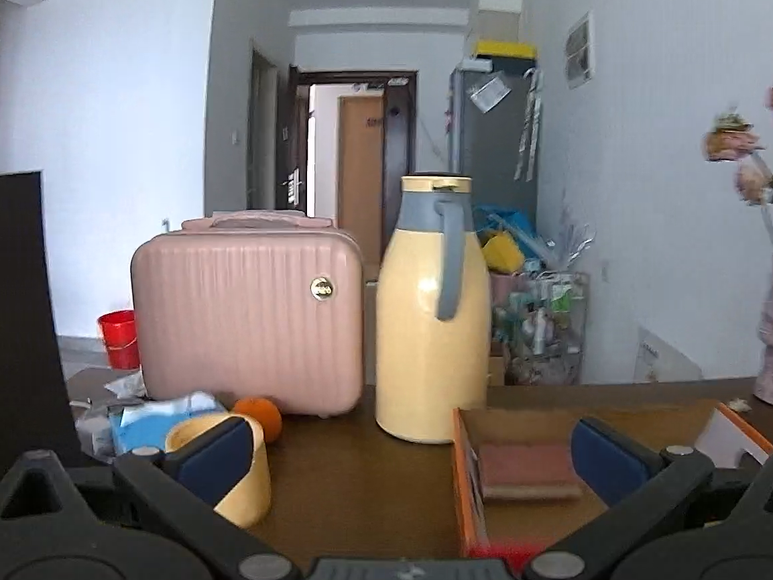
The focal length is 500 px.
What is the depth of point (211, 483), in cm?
11.2
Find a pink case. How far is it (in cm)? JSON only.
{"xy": [248, 319], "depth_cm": 58.1}
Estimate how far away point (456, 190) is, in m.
0.55
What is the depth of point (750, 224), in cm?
102.5
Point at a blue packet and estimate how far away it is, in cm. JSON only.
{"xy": [156, 426], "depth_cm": 45.1}
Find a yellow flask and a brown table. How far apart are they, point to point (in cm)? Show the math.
Yellow flask: pixel (432, 319), depth ≈ 54.5 cm
Brown table: pixel (364, 493), depth ≈ 47.7 cm
Gap in the image plane ≈ 18.8 cm
Depth gap = 54.5 - 47.7 = 6.8 cm
Straight-line distance = √(gap in the image plane² + depth gap²) = √(18.8² + 6.8²) = 20.0 cm
